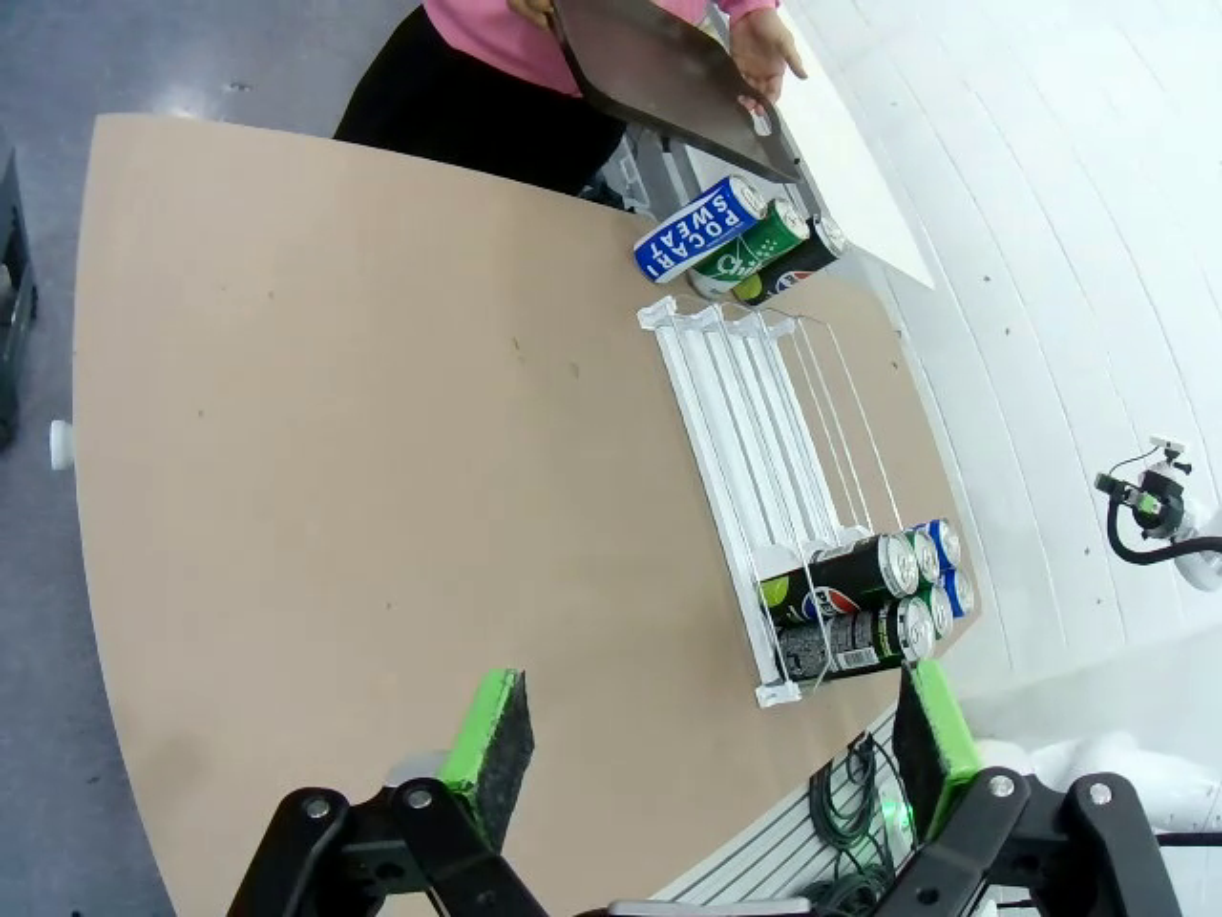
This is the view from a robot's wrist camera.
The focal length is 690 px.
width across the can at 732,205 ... 49 millimeters.
